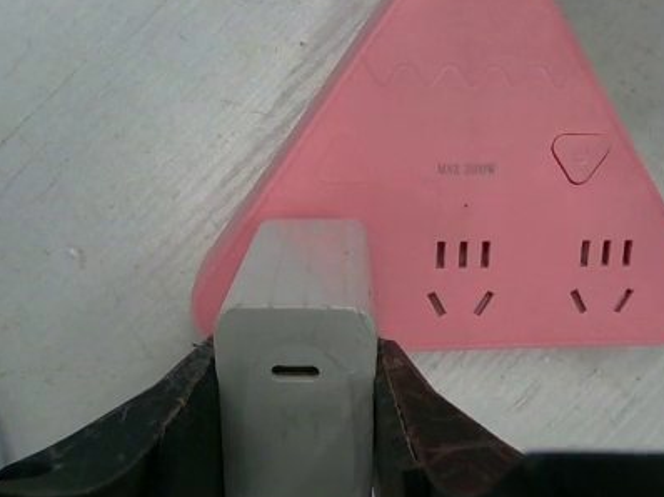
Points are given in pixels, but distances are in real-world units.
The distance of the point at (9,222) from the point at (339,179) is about 10.8 centimeters.
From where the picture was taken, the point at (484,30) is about 17.0 centimeters away.
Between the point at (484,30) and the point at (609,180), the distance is 5.4 centimeters.
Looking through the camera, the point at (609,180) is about 18.2 centimeters away.
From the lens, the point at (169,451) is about 8.7 centimeters away.
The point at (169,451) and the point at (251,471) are 3.8 centimeters apart.
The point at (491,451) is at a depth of 8.1 centimeters.
